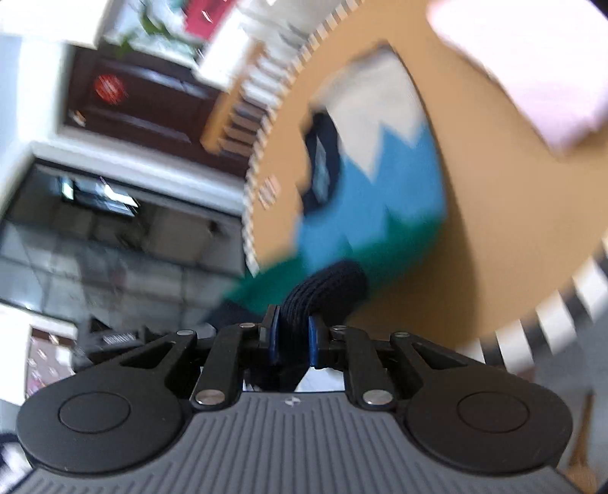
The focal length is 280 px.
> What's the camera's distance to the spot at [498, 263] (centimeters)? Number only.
22
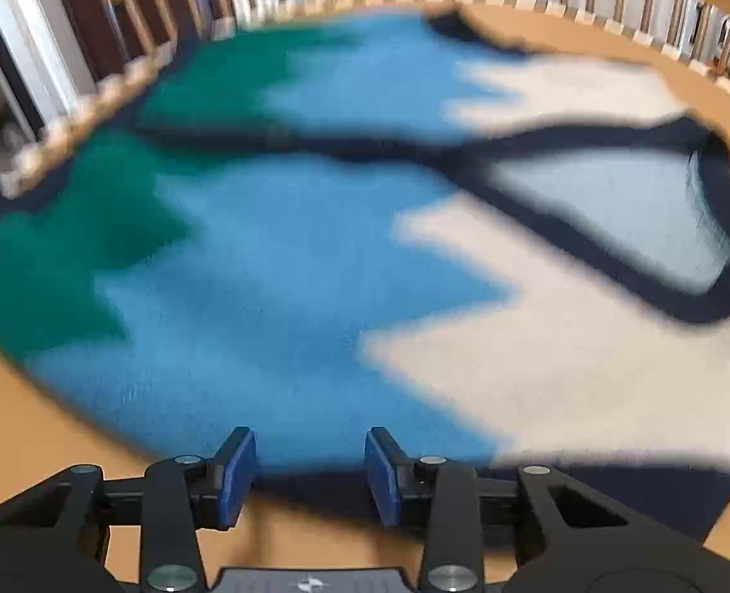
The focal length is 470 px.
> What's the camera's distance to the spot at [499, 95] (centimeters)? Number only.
34
